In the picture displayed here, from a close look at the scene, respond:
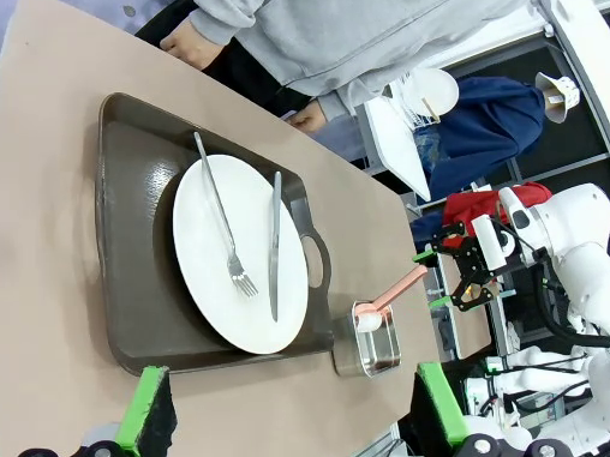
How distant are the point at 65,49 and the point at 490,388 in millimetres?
2302

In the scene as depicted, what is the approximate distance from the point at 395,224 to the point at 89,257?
94.2 cm

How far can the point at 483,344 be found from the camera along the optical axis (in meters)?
2.66

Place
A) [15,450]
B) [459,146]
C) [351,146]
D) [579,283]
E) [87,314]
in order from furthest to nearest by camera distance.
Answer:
[351,146], [459,146], [579,283], [87,314], [15,450]

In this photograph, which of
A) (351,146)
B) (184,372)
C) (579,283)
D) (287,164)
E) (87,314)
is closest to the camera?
(87,314)

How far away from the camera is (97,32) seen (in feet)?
1.45

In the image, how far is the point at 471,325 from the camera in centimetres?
244.1

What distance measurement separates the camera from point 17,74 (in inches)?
13.14

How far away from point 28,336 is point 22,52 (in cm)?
27.5

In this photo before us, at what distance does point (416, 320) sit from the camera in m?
1.10

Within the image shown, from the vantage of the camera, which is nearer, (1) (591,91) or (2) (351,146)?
(2) (351,146)

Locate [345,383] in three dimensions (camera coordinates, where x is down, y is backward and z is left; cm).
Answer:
(25.5, -68.9, -6.8)

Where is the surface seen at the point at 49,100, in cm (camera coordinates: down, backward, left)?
(-12.9, -36.3, 24.7)

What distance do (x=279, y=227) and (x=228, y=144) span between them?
13.5 centimetres

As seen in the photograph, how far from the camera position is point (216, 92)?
2.037ft

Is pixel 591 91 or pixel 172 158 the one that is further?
pixel 591 91

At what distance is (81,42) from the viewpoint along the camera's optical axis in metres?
0.41

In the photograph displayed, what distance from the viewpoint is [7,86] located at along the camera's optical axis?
322 mm

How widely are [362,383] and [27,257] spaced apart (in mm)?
599

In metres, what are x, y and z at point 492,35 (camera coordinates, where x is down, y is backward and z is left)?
(-2.424, -4.734, -2.343)

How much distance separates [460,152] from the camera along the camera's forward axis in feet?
6.11

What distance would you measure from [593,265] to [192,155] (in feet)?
1.95

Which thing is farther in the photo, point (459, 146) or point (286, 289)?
point (459, 146)
